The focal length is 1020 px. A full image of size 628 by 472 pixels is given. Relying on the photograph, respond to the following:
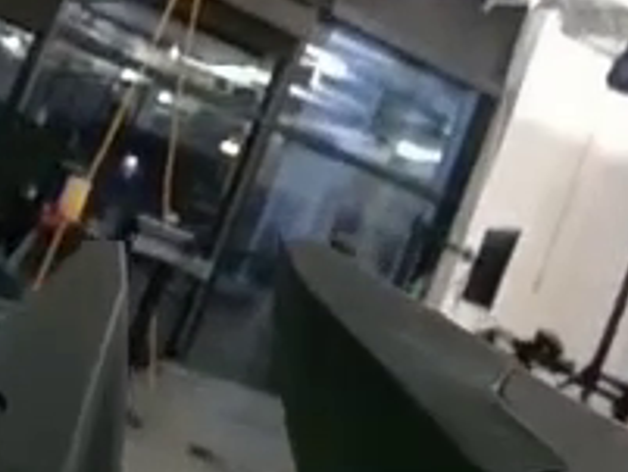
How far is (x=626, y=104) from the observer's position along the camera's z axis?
5.639 m

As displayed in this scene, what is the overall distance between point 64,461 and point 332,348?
3.0 cm

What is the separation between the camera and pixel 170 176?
5223 mm

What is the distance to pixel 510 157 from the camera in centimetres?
559.2

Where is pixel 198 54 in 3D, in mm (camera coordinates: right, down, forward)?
(-610, -947, 5206)

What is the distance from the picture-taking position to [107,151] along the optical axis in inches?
199.40

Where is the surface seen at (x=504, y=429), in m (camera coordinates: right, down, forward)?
(0.012, 0.012, 0.069)

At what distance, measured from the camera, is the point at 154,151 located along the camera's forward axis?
5.163 metres

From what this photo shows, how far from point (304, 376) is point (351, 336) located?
0.044 ft

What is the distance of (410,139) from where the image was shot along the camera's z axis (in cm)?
579.3

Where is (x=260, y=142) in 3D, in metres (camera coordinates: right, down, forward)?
(-0.299, -0.507, 5.430)

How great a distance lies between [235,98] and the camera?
530.9 centimetres

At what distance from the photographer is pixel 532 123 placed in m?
5.612

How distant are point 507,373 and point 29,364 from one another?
0.035 meters

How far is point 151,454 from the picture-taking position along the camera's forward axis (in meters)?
4.289
